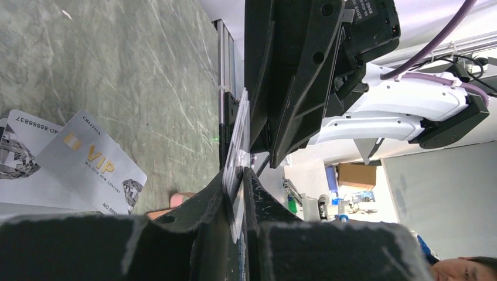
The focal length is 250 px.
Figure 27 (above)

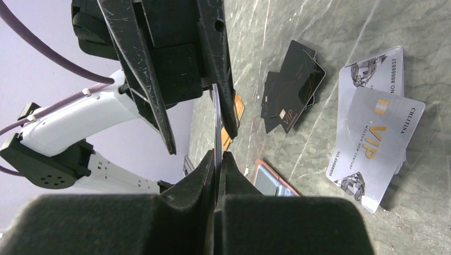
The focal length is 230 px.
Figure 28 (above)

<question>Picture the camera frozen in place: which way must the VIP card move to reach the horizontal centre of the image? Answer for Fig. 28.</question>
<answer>left</answer>
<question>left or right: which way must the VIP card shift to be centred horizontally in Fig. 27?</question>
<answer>right</answer>
